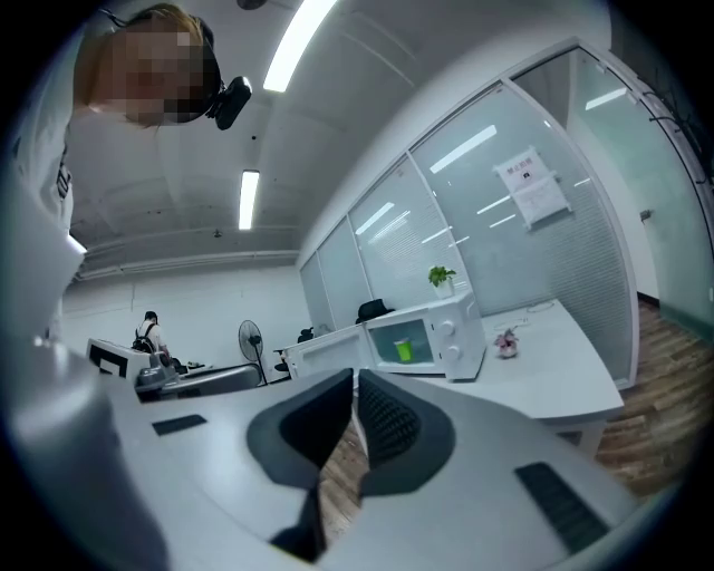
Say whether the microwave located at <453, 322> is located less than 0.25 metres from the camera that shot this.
no
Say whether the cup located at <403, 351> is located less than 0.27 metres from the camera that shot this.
no
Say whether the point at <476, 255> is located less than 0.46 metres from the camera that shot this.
no
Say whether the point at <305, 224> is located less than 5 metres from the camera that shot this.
yes
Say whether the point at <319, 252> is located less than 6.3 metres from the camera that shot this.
yes
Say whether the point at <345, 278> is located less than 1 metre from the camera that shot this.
no
